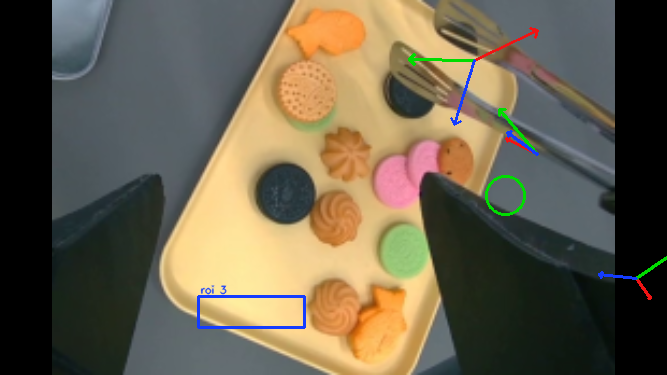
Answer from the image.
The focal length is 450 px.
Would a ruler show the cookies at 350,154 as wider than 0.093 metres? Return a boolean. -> False
